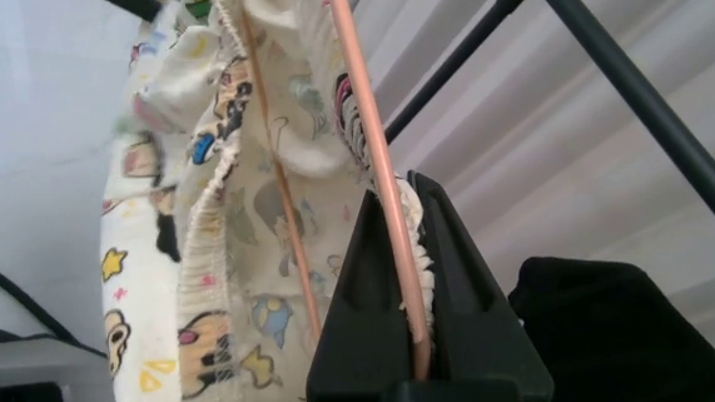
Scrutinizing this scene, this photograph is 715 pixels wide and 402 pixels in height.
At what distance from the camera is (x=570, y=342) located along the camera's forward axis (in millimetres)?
532

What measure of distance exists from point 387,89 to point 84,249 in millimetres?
1023

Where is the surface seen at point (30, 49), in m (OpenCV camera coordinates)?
(-1.005, -0.467, 1.253)

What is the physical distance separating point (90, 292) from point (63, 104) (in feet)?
1.95

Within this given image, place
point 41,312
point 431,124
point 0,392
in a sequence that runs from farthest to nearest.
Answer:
point 431,124, point 41,312, point 0,392

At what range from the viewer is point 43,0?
4.438 feet

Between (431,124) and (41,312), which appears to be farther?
(431,124)

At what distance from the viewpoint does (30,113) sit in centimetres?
116.6

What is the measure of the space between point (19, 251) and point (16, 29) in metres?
0.74

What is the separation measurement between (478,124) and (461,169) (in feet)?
0.56

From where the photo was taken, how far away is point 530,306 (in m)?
0.63

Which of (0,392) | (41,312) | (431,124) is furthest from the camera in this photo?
(431,124)

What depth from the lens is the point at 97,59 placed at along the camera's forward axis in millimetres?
1368

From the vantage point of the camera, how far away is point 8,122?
1123mm

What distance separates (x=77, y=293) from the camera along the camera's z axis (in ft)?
3.37

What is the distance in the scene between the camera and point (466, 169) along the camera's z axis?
1244 mm

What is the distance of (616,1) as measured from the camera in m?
0.73

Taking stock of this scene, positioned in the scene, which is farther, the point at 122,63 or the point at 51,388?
the point at 122,63

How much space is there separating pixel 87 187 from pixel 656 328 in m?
1.33

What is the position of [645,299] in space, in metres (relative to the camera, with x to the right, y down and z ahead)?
(0.346, 0.119, 0.473)

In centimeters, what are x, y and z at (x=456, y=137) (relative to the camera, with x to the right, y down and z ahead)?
(29.6, -19.2, 120.1)

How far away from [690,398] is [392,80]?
1.18 metres
